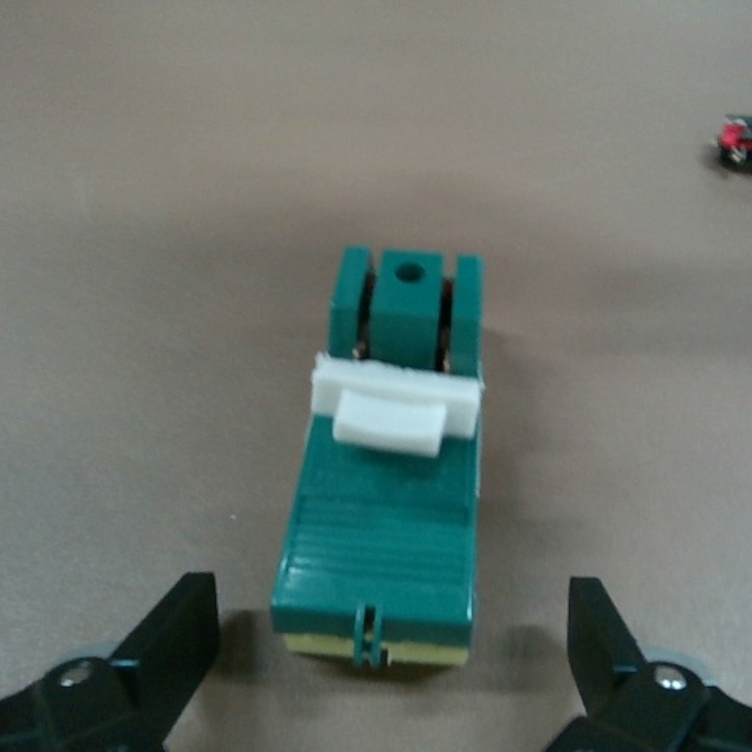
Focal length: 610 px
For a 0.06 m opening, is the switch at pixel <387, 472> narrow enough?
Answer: yes
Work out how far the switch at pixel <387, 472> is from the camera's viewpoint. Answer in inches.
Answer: about 5.8 in
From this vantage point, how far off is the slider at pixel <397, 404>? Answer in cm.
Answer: about 13.5 cm
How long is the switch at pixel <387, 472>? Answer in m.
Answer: about 0.108 m
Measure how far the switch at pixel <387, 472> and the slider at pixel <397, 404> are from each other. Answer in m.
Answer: about 0.020 m
